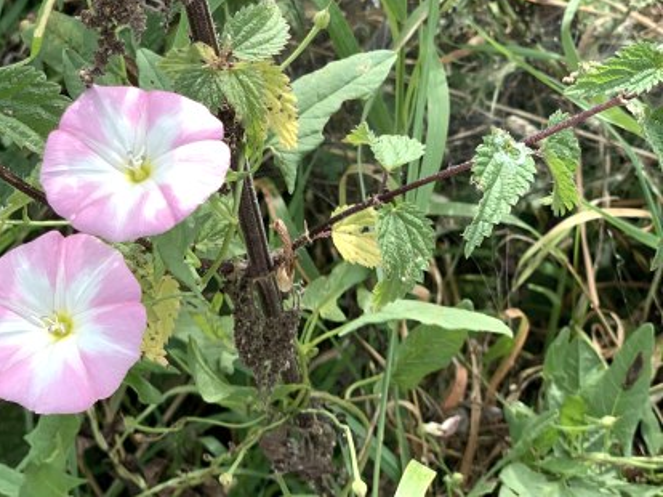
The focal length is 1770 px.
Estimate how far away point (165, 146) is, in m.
0.269
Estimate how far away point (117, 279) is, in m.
0.276
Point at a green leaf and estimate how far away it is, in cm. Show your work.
Position in the image: (429, 318)
Edge pixels: (303, 300), (506, 324)
Size in pixels = sqrt((506 - 303)**2 + (324 - 300)**2) = 204 px
Physical size ~ 3.8 cm
Distance from the camera = focal length * physical size / size in pixels = 1770 * 3.8 / 204 = 33.0 cm
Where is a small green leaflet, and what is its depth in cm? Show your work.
Position in the image: (497, 183)
Edge pixels: (471, 254), (511, 137)
Size in pixels = sqrt((511 - 471)**2 + (254 - 137)**2) = 124 px
Physical size ~ 1.9 cm
Distance from the camera = focal length * physical size / size in pixels = 1770 * 1.9 / 124 = 27.1 cm
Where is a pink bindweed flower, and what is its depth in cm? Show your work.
Position in the image: (133, 161)
Edge pixels: (40, 180), (225, 143)
Size in pixels = sqrt((225 - 40)**2 + (180 - 143)**2) = 189 px
Physical size ~ 2.8 cm
Distance from the camera = focal length * physical size / size in pixels = 1770 * 2.8 / 189 = 26.2 cm
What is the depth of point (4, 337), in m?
0.284
